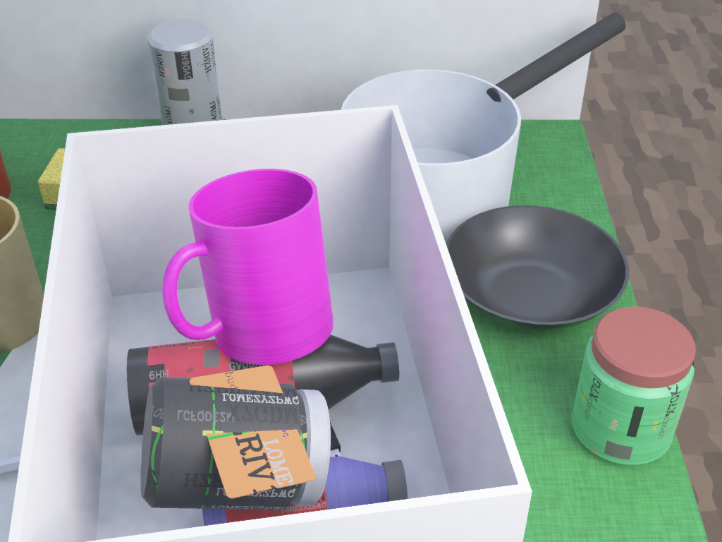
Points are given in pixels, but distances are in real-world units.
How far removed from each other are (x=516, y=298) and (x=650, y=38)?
7.822 ft

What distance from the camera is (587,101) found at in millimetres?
2689

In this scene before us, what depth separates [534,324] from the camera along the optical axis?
30.24 inches

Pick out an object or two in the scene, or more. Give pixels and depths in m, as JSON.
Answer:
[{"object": "bowl", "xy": [537, 267], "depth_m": 0.873}, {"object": "mug", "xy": [257, 267], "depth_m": 0.638}]

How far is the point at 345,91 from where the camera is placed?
1.11 metres

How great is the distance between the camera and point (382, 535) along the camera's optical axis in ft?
1.61

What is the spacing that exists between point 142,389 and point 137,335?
134mm

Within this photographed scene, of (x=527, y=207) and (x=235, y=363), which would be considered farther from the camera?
(x=527, y=207)

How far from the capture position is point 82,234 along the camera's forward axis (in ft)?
2.40

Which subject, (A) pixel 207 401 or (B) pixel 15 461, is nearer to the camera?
(A) pixel 207 401

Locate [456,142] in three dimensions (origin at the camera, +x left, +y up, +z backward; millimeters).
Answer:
(-101, 135, -1007)

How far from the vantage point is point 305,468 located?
56.0 cm

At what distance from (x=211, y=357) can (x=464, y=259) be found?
0.878ft

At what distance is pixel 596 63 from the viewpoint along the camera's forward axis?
285.3 cm

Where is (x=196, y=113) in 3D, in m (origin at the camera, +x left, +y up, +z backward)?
(0.172, 0.164, -0.999)

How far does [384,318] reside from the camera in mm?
824

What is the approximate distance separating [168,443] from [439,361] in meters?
0.21

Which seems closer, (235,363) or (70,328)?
(70,328)
